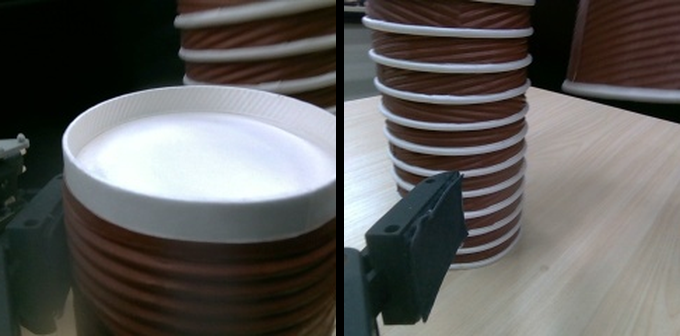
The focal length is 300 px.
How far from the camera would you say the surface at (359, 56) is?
150.4cm.
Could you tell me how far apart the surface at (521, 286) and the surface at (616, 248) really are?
7.9cm.
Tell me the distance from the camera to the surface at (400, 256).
6.8cm.
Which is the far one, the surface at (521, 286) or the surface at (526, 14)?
The surface at (521, 286).
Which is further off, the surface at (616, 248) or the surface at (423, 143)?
The surface at (616, 248).
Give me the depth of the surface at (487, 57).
14.9cm.
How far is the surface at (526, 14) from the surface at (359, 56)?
158.3cm.
